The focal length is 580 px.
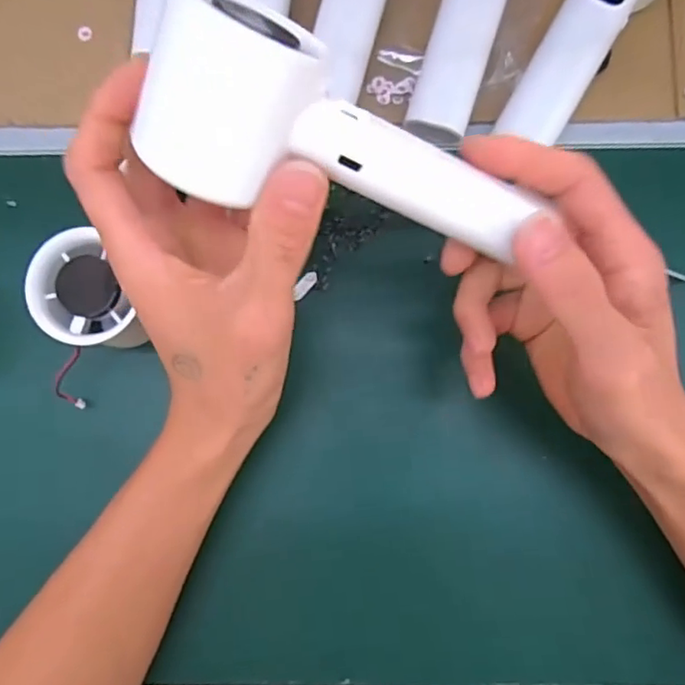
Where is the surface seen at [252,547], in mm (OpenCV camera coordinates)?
(-56, 126, 350)

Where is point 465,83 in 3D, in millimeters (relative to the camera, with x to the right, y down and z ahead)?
(66, -140, 313)

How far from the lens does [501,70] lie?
330 mm

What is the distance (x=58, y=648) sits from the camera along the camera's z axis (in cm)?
24.6

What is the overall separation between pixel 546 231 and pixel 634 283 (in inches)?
1.62

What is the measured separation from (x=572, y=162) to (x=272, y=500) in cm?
25.3

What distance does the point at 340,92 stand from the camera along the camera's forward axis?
31.7cm

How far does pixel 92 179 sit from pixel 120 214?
0.049 feet

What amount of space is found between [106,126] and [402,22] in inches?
9.09

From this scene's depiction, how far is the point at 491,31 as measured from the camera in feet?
1.027

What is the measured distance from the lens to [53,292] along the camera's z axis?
11.07 inches

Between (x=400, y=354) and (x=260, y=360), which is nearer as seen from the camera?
(x=260, y=360)

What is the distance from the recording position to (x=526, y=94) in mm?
315

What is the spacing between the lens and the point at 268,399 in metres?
0.240

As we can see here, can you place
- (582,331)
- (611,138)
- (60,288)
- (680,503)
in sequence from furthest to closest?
(611,138) → (60,288) → (680,503) → (582,331)

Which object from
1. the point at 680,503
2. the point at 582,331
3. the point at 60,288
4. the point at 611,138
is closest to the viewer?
the point at 582,331

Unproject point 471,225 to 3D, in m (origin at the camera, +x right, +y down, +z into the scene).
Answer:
(0.048, -0.044, 0.216)

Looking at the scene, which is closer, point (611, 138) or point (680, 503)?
point (680, 503)

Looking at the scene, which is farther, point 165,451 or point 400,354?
point 400,354

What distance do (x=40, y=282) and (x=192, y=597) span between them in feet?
0.636

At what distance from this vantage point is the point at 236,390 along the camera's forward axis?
0.227 metres

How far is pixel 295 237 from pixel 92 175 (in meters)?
0.076

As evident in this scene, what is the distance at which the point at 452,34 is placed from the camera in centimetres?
31.1
